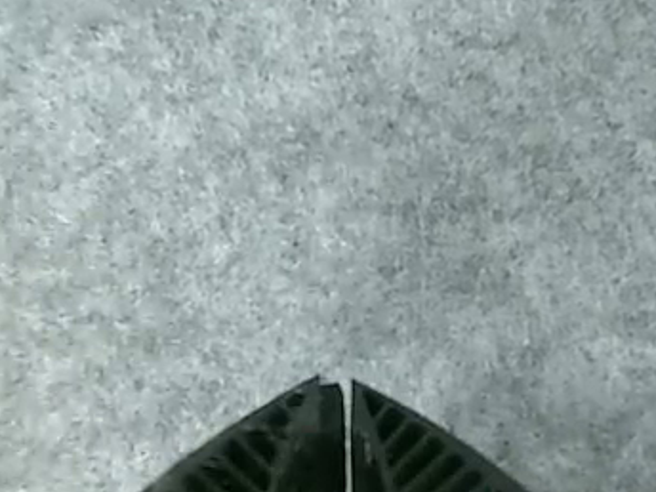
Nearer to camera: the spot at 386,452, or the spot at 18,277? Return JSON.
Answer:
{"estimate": "spot at 386,452"}
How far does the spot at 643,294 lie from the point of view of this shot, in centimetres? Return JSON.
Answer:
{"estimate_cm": 14.1}
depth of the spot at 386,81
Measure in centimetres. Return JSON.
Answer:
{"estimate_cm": 14.7}
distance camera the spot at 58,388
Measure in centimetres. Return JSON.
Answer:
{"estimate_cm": 15.0}
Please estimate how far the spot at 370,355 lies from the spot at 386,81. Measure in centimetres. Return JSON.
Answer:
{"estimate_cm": 4.6}
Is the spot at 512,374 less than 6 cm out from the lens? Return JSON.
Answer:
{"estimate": false}
